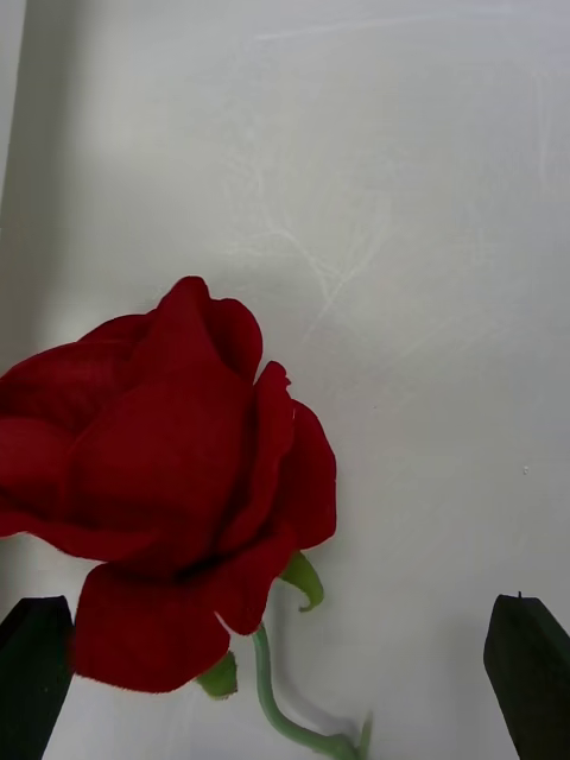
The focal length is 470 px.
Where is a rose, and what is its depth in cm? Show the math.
Pixel: (165, 487)
Endpoints: (80, 339), (247, 635)
Size in the image = √((247 − 80)² + (635 − 339)²) = 340 px
Real size ≈ 6.8 cm
Distance = focal length × real size ÷ size in the image = 470 × 6.8 ÷ 340 = 9.4 cm
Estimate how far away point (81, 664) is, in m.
0.09
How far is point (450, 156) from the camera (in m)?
0.15
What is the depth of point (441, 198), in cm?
14.9
